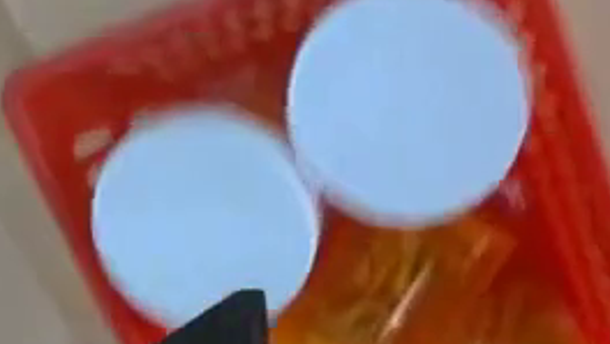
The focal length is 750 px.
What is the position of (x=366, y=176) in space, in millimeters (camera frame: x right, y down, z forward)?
(12, 1, 143)

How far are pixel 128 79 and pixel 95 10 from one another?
4.1 cm

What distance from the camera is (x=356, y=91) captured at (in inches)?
5.51

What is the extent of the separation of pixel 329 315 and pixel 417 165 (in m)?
0.049

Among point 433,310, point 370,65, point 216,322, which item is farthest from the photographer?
point 433,310

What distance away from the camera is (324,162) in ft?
0.471

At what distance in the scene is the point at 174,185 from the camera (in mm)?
149

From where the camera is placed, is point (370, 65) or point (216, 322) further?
point (370, 65)

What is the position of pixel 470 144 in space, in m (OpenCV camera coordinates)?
(0.031, -0.005, 0.139)

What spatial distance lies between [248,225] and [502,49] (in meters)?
0.059

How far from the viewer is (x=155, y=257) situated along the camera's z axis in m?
0.153

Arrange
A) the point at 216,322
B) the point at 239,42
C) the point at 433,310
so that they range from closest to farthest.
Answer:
the point at 216,322 → the point at 433,310 → the point at 239,42

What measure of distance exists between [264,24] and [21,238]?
10.5cm

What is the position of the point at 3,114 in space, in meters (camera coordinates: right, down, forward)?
(-0.086, -0.016, 0.226)

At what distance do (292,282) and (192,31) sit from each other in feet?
0.196

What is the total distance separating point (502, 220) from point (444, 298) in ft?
0.087

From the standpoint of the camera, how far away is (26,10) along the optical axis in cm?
21.8

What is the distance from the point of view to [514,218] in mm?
186

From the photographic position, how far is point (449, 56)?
0.137m

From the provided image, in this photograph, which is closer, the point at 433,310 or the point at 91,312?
the point at 433,310

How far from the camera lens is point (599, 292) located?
17.9 centimetres

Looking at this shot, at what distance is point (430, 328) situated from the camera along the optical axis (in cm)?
17.4
